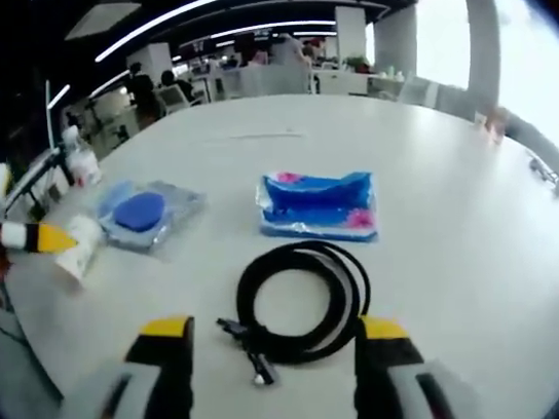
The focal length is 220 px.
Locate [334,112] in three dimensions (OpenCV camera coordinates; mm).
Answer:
(175, -310, 621)

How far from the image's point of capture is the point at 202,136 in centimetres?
54.2

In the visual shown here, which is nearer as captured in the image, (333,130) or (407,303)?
(407,303)

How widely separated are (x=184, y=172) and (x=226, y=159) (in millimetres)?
85

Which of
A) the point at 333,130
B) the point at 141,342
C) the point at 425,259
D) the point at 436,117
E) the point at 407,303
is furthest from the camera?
the point at 436,117

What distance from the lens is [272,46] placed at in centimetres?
214.8

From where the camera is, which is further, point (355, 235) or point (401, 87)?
point (401, 87)

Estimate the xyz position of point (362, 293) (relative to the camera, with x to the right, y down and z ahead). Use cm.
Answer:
(7.3, 7.2, 16.8)

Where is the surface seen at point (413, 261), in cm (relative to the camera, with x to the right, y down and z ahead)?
(13.8, 5.0, 18.6)

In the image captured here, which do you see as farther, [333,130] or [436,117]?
[436,117]

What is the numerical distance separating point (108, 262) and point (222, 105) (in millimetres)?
889

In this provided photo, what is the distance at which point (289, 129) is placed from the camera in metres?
0.496

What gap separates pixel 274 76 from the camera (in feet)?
3.840

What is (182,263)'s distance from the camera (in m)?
0.209

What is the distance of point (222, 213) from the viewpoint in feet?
0.886

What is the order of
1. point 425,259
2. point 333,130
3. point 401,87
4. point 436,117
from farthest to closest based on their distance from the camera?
point 401,87 → point 436,117 → point 333,130 → point 425,259

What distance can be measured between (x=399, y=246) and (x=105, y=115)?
572.4 centimetres

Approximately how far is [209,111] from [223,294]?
0.857m

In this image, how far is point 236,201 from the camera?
28.6 cm

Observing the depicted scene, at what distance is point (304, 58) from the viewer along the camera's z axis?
2172 millimetres

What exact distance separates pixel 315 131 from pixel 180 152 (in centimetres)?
32.5

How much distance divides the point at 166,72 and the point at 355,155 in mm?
2998

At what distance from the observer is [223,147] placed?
0.450 metres
